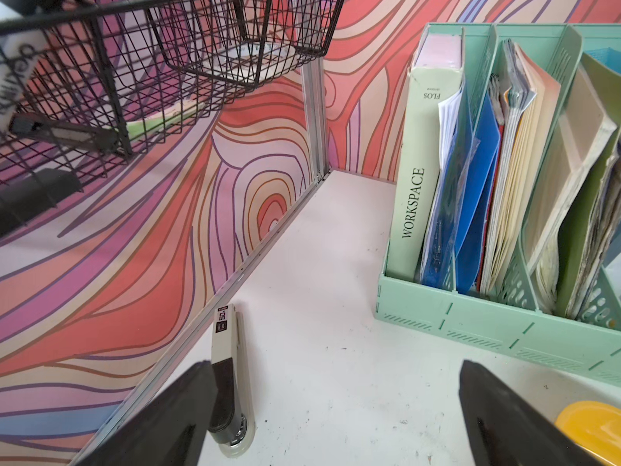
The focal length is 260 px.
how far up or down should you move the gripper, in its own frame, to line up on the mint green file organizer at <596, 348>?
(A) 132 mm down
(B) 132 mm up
A
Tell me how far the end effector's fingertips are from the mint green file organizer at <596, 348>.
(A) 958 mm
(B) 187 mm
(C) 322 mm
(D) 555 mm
C
